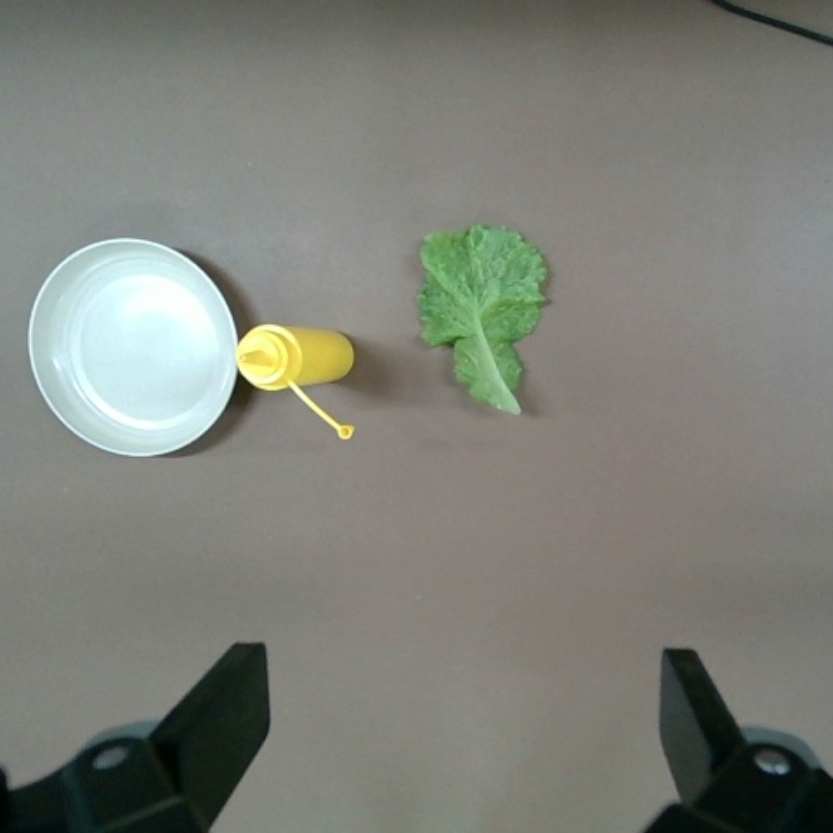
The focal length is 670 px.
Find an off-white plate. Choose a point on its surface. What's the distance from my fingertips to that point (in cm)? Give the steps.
Where the fingertips would meet: at (470, 663), depth ≈ 16.4 cm
Off-white plate: at (131, 328), depth ≈ 62.8 cm
Forward = object depth - fingertip depth = 62.8 - 16.4 = 46.4 cm
Right of the fingertips ≈ -35.0 cm
Down from the fingertips ≈ -14.5 cm
Straight-line distance = sqrt(forward^2 + right^2 + down^2) = sqrt(46.4^2 + (-35.0)^2 + (-14.5)^2) = 59.9 cm
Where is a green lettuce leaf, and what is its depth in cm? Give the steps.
Position in the image: (481, 299)
Edge pixels: (473, 398), (486, 225)
Apparent size = sqrt((486 - 473)^2 + (398 - 225)^2) = 173 px
Physical size ≈ 15.4 cm
Depth = focal length * physical size / apparent size = 670 * 15.4 / 173 = 59.6 cm
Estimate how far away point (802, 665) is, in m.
0.632
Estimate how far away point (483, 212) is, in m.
0.605
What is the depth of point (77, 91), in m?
0.613
